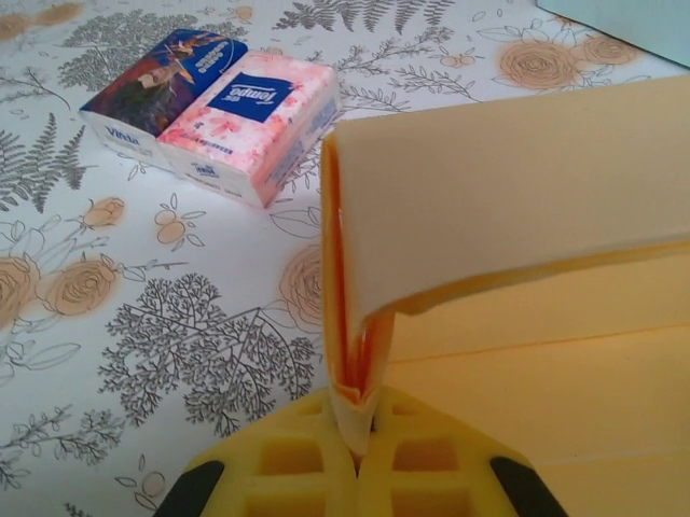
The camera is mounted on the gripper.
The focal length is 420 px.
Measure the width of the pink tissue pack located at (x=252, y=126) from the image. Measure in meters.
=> Close to 0.075 meters.
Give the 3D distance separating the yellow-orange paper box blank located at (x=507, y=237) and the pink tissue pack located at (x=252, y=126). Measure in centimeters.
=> 14.9 centimeters
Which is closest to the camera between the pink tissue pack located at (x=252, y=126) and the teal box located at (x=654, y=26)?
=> The pink tissue pack is in front.
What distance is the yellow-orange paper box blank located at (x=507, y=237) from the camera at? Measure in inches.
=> Around 2.1 inches.
